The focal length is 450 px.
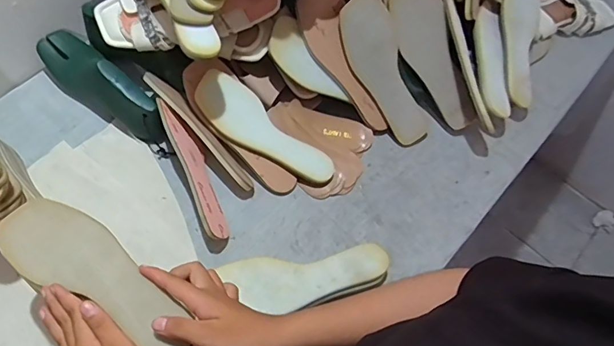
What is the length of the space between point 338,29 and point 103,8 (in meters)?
0.346

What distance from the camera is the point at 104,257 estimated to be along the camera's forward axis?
0.429 m

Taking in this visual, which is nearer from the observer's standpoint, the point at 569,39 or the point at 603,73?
the point at 569,39

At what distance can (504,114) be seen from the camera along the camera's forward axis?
0.773 metres

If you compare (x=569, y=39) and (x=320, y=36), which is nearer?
(x=320, y=36)

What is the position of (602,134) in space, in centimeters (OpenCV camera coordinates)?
(78.7, -9.9, 132.8)

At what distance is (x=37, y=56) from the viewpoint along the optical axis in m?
0.689

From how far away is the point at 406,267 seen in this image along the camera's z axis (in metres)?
0.652

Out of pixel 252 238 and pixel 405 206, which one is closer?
pixel 252 238

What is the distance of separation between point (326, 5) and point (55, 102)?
447 millimetres

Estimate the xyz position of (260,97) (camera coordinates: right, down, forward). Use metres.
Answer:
(-0.077, -0.119, 0.731)

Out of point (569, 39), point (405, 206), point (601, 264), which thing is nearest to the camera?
point (405, 206)

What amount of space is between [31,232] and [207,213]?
0.228 metres

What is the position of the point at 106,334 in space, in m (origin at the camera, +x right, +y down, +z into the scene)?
(-0.177, 0.142, 0.372)

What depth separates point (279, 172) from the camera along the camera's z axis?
0.685 metres

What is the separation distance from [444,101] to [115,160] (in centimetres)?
52.0

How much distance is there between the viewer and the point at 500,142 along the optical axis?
781 millimetres

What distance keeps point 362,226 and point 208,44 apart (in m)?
0.335

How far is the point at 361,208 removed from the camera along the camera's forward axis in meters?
0.695

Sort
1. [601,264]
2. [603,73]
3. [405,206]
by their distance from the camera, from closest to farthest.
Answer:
[405,206] < [603,73] < [601,264]

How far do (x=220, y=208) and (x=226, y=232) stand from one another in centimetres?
4.0

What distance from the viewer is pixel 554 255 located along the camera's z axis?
152.0 centimetres

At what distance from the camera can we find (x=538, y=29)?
0.860 metres
